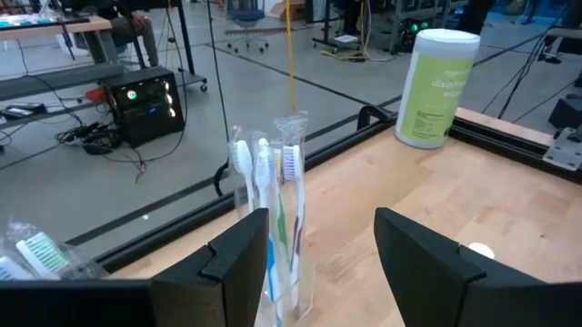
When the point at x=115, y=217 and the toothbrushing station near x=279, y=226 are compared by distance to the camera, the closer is the toothbrushing station near x=279, y=226.
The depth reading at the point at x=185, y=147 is 2.2 m.
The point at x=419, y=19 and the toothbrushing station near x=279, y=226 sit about 5.1 m from each other.
